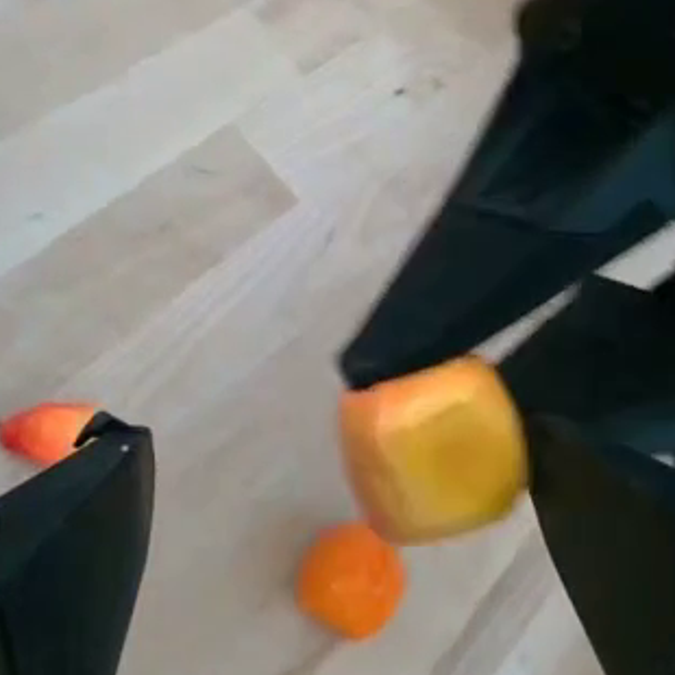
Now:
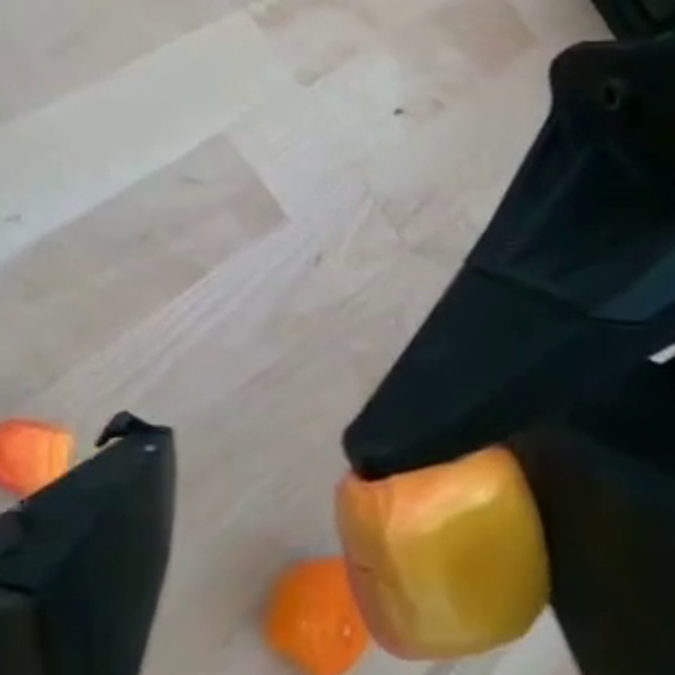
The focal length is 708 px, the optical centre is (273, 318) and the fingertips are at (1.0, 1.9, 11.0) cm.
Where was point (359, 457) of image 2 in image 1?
[352, 375]
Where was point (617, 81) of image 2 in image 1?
[571, 22]
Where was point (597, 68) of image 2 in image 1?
[555, 13]
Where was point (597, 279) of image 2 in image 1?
[558, 199]
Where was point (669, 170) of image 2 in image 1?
[622, 99]
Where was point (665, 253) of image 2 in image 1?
[607, 165]
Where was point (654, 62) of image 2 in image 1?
[602, 0]
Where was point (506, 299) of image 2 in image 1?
[480, 227]
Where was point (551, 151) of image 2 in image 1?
[516, 94]
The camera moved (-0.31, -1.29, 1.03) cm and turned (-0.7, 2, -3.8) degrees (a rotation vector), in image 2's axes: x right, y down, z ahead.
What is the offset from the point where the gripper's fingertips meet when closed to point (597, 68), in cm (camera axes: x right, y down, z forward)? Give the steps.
In image 1: (555, 13)
Lens distortion: small
With the camera's turn undone = (555, 13) rotated by (0.7, -2, 3.8) degrees = (548, 25)
Disparity in x = 548 - 597 = -49 px
Pixels from centre = 548 - 273 = 275 px
Depth = (focal length * move right - pixels from centre * move ahead) / disparity = (708 * (-0.31) - 275 * 1.03) / (-49) = (-219.48 - 283.25) / (-49) = -502.73 / (-49) = 10.3 cm
Right of the camera = (x - centre x) * depth / focal length = (597 - 273) * 10.3 / 708 = 4.7 cm
Down from the camera = (y - centre y) * depth / focal length = (68 - 318) * 10.3 / 708 = -3.6 cm
Offset = (right, down, depth) - fingertips = (4.7, -3.6, 10.3) - (1.0, 1.9, 11.0) = (3.7, -5.5, -0.7) cm
Would closing now pinch that exact spot? no
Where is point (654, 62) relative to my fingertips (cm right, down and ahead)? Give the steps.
In image 1: (602, 0)
Lens distortion: small
With the camera's turn undone = (602, 0) rotated by (0.7, -2, 3.8) degrees = (594, 16)
Disparity in x = 594 - 654 = -60 px
Pixels from centre = 594 - 273 = 321 px
Depth = (focal length * move right - pixels from centre * move ahead) / disparity = (708 * (-0.31) - 321 * 1.03) / (-60) = (-219.48 - 330.63) / (-60) = -550.11 / (-60) = 9.2 cm
Right of the camera = (x - centre x) * depth / focal length = (654 - 273) * 9.2 / 708 = 5.0 cm
Down from the camera = (y - centre y) * depth / focal length = (62 - 318) * 9.2 / 708 = -3.3 cm
Offset = (right, down, depth) - fingertips = (5.0, -3.3, 9.2) - (1.0, 1.9, 11.0) = (4.0, -5.2, -1.8) cm
Would closing now pinch that exact spot? no
